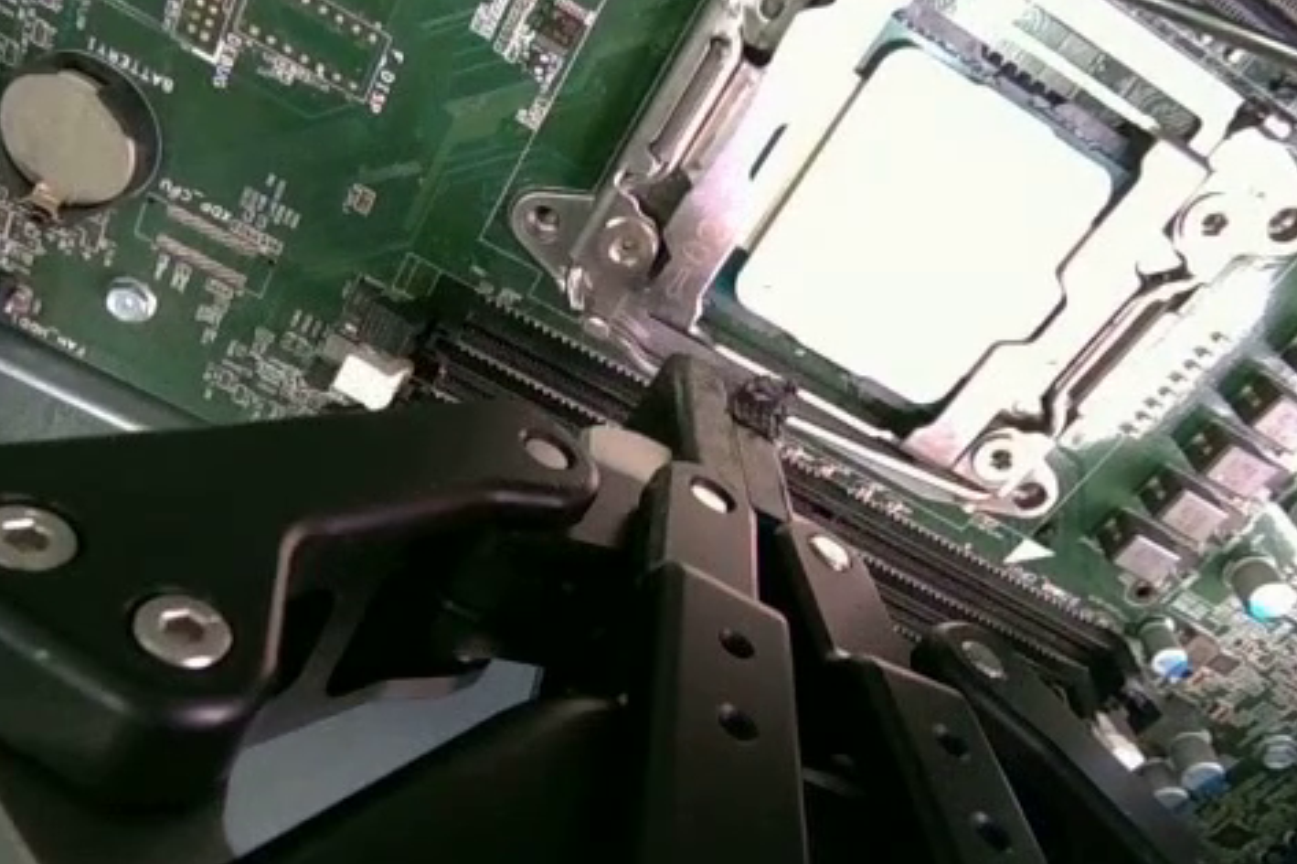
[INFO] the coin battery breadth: 2.3 centimeters.
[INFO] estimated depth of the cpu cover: 15.2 centimeters.
